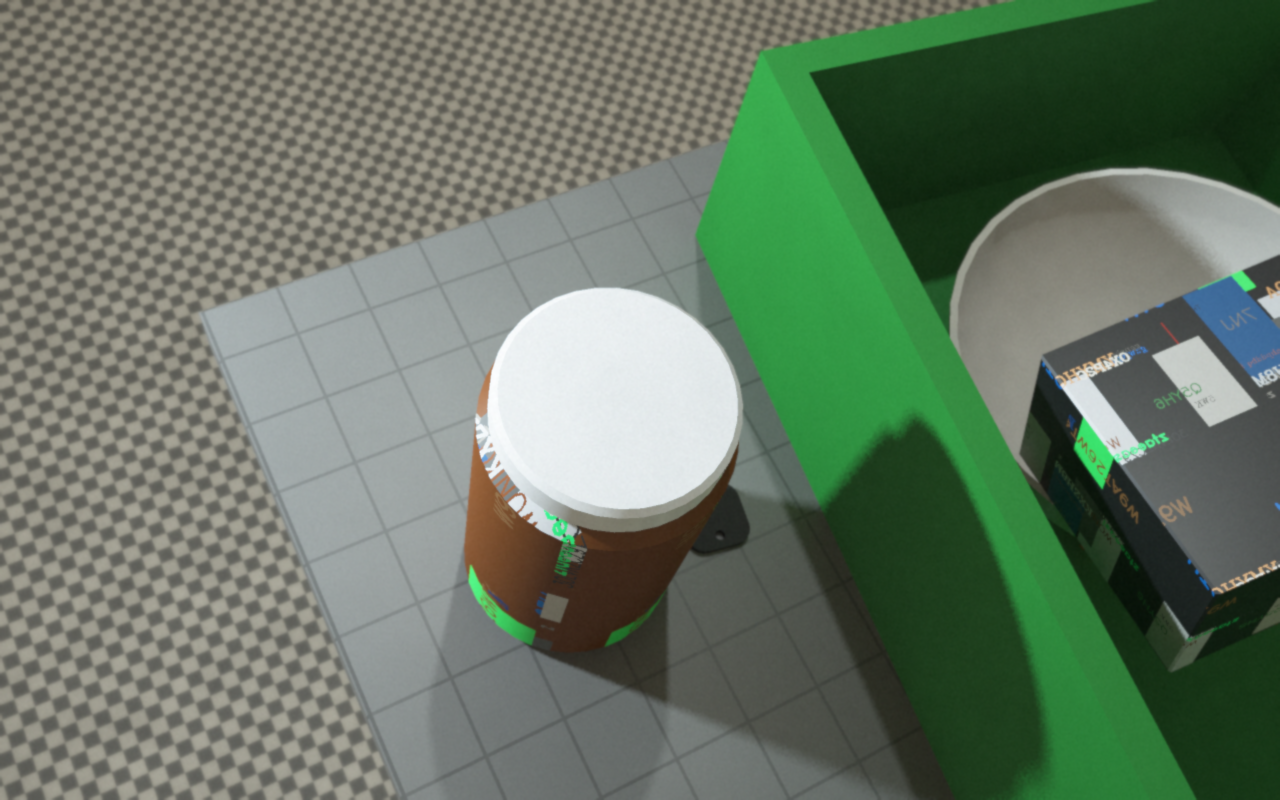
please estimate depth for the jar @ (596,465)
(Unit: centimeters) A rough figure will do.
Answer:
33 cm
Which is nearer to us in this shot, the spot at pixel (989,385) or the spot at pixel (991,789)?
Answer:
The spot at pixel (991,789)
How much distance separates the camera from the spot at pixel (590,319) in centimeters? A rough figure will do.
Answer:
35 cm
